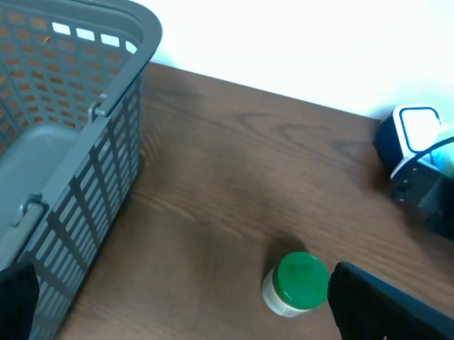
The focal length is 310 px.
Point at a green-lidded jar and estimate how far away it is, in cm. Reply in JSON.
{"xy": [295, 282], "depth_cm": 37.2}
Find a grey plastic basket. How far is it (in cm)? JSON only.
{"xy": [9, 74], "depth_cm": 46.2}
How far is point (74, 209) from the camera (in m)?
0.294
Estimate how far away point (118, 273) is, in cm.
45.5
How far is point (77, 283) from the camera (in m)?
0.392
